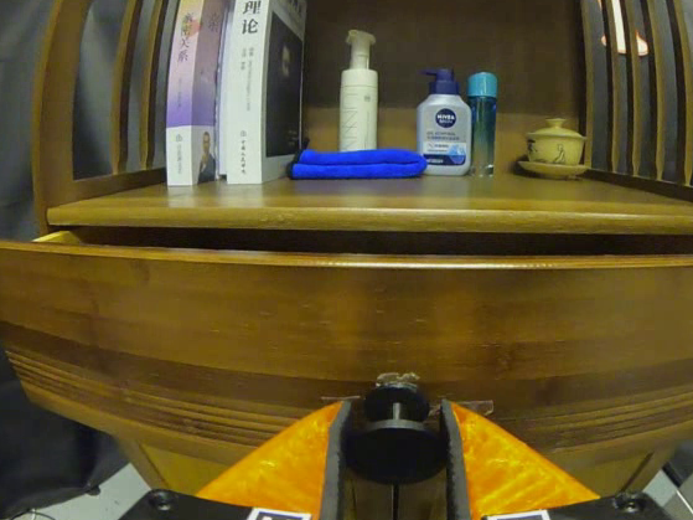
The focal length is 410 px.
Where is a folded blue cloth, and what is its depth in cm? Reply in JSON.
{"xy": [357, 163], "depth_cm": 38.5}
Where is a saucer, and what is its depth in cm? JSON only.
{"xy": [553, 170], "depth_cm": 44.1}
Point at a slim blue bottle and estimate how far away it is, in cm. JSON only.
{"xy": [482, 117], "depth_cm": 44.2}
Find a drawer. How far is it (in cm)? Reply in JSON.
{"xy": [397, 318], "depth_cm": 14.8}
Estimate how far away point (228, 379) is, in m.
0.155
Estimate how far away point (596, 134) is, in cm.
48.7
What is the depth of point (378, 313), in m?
0.147
